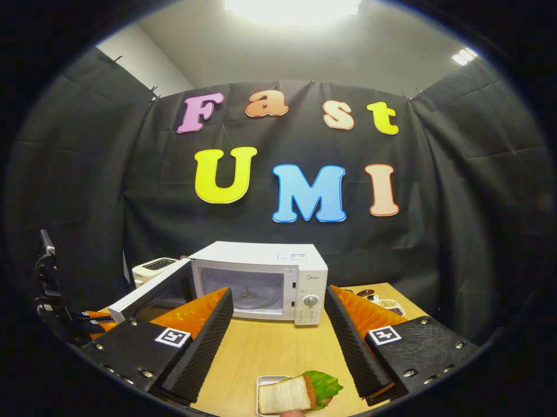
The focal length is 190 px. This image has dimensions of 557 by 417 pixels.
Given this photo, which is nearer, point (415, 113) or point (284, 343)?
point (284, 343)

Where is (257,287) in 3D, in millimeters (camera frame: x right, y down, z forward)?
(-68, 287, 545)

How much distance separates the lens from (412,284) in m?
0.739

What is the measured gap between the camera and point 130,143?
2.643 feet

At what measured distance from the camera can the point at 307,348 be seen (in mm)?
358

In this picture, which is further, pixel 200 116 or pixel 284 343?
pixel 200 116

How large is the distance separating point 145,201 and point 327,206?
38.25 inches

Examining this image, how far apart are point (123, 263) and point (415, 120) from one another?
2138 mm

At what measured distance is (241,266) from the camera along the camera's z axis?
0.482 metres

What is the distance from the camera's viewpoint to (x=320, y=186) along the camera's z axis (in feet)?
2.792

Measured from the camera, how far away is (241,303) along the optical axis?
0.523 m

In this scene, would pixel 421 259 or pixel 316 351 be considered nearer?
pixel 316 351

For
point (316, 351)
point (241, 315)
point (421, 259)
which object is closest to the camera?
point (316, 351)

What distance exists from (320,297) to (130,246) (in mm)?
1078

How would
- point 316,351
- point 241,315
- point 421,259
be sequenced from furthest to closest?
point 421,259
point 241,315
point 316,351

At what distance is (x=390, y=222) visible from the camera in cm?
81.3

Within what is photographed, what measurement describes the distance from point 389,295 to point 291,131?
1.010m

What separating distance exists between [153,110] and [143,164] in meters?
0.456

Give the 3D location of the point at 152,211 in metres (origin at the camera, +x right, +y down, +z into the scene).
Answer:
(-0.694, 0.016, 0.857)

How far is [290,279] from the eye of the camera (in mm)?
471

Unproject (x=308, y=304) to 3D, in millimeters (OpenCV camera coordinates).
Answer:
(87, 308, 455)

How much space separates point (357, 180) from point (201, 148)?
32.36 inches

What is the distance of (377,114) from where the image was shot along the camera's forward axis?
2.884ft
